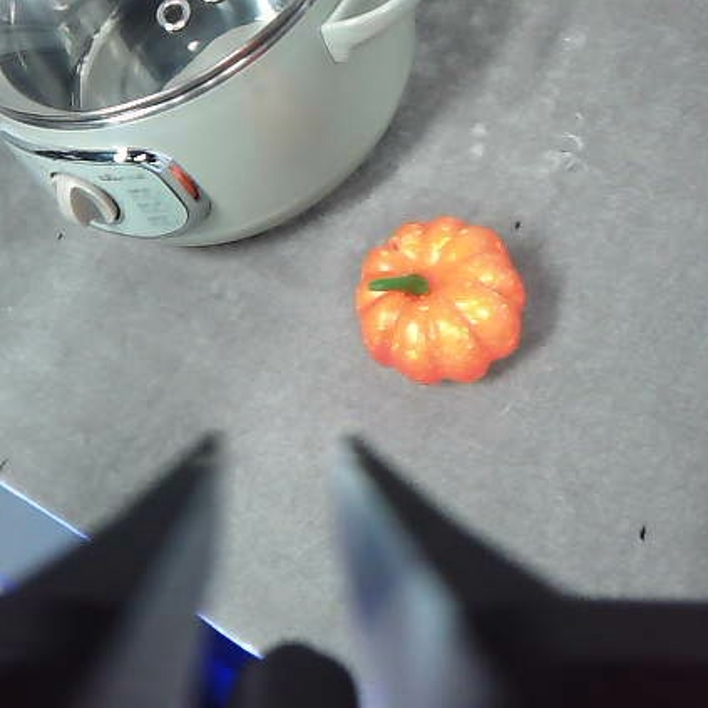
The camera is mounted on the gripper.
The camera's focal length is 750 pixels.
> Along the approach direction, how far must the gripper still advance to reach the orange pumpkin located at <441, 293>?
Roughly 21.4 centimeters.
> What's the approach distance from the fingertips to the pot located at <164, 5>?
Roughly 43.2 centimeters.
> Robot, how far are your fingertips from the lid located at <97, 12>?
Roughly 44.5 centimeters.
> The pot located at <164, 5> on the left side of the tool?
Yes.
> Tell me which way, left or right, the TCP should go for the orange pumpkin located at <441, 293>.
Right.
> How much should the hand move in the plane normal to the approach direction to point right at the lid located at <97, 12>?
Left: 12.0 centimeters / up: 7.1 centimeters.
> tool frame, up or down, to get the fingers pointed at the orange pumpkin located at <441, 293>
Down.
